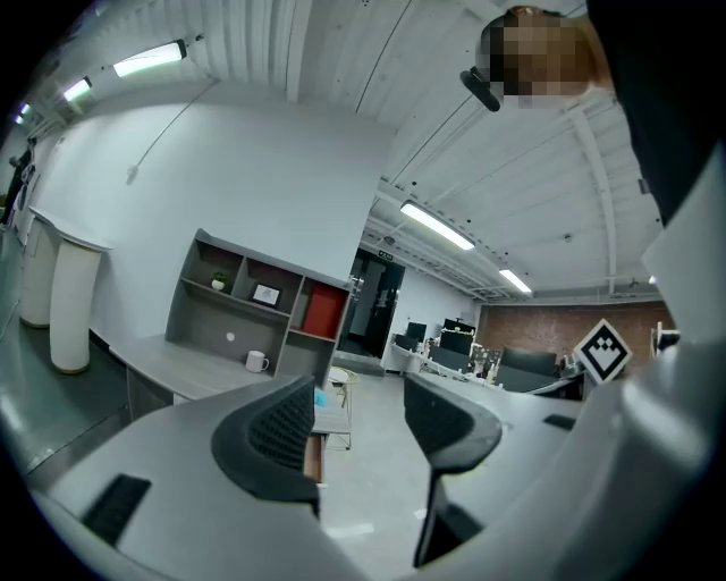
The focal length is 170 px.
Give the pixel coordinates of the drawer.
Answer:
(309, 455)

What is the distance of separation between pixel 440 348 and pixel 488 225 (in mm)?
2123

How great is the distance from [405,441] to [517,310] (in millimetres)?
4923

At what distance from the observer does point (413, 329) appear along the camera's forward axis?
363.6 cm

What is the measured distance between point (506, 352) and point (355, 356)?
10.063 feet

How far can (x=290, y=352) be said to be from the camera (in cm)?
91.1

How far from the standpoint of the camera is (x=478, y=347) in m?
2.083

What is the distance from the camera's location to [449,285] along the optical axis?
478.9 cm

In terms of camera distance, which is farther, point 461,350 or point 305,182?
point 461,350

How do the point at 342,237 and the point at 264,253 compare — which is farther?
the point at 342,237

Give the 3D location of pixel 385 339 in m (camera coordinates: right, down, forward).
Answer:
(0.535, 1.242, 4.057)

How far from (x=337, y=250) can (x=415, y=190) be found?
1773 mm

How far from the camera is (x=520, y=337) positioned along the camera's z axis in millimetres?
3710

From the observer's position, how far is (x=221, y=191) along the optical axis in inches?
32.21

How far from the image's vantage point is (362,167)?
1171mm

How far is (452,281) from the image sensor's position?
14.565 feet

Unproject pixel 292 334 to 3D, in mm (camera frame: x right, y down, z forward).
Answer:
(-409, 259, 923)

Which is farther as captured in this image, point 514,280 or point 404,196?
point 514,280
